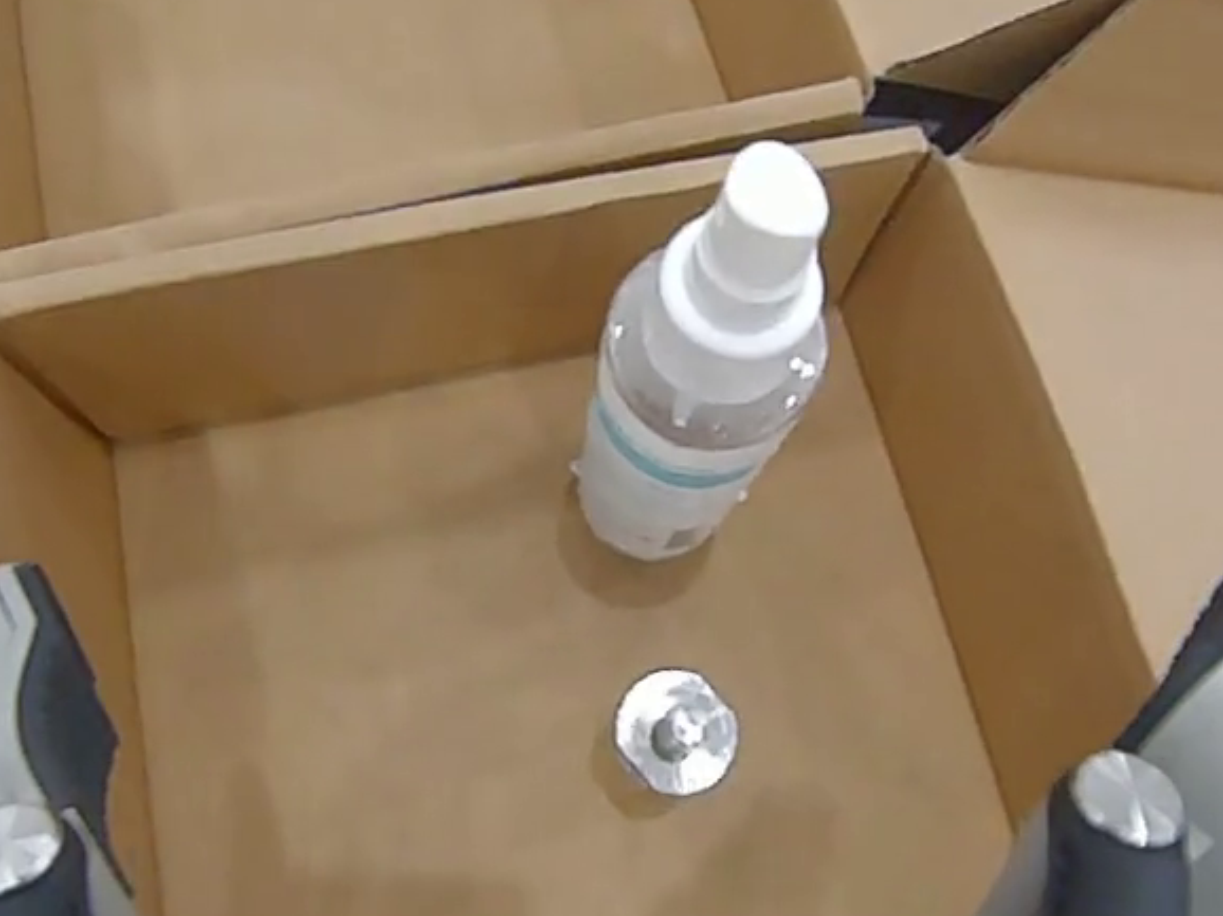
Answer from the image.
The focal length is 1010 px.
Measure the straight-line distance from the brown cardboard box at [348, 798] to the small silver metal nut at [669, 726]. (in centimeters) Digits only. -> 8.0
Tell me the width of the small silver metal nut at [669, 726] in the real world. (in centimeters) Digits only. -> 3.1
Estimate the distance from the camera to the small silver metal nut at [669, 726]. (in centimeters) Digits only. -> 24.9
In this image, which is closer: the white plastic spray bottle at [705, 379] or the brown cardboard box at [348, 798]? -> white plastic spray bottle
